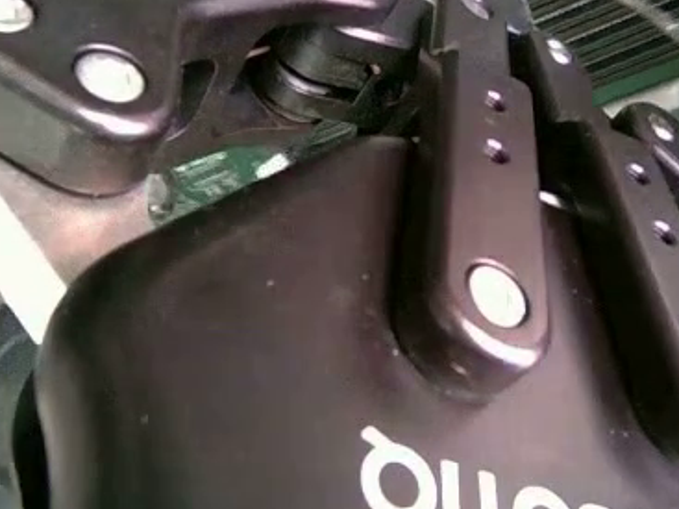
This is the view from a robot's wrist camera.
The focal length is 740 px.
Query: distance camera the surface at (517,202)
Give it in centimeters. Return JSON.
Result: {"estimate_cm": 7.3}
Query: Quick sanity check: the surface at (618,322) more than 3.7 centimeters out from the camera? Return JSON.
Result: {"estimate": true}
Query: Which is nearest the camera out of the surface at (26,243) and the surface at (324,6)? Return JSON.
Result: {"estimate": "surface at (26,243)"}
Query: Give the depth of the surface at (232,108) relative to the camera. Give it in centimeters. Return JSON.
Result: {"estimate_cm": 10.2}
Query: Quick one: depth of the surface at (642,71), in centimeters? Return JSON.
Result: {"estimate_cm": 21.2}
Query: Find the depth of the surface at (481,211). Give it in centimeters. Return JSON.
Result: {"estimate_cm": 6.9}
